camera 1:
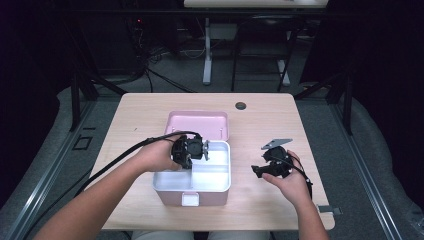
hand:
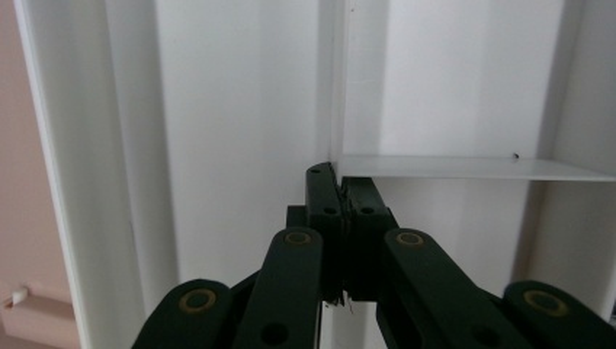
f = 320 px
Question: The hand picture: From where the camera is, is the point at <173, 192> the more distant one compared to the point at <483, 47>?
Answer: Yes

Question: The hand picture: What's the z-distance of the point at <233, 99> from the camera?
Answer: ~6.4 in

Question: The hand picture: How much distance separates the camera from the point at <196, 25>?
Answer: ~6.0 in

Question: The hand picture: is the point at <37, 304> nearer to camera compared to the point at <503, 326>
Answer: No

